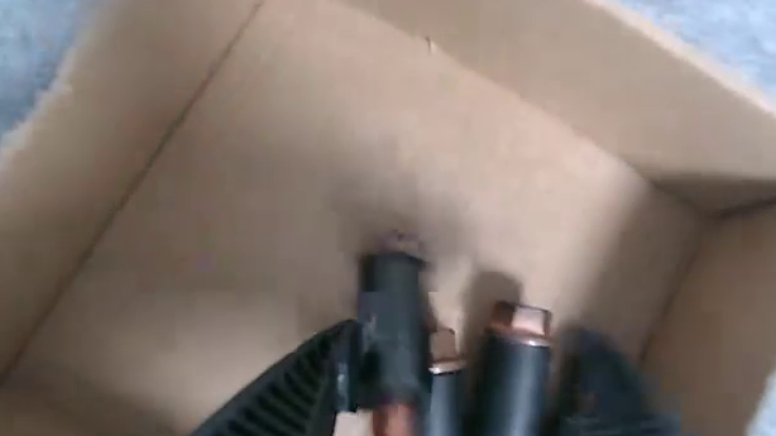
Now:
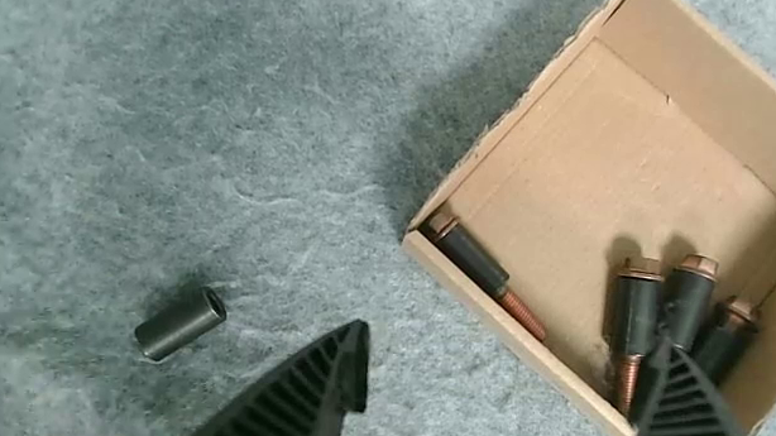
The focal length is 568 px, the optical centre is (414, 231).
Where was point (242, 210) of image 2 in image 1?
out of view
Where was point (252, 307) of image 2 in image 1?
out of view
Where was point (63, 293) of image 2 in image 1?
out of view
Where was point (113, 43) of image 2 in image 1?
out of view
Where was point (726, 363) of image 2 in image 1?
out of view
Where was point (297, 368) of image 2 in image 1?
on the gripper
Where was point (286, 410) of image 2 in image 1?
on the gripper
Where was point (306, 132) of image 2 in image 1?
out of view
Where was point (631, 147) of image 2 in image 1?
[382, 136]
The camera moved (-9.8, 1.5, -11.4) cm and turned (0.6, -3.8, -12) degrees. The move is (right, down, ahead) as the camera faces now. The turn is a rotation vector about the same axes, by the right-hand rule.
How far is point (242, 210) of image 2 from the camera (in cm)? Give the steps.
Match in image 1: out of view, so can't triangulate
Depth: about 26.1 cm
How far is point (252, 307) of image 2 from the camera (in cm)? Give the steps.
Match in image 1: out of view, so can't triangulate
Depth: about 25.7 cm
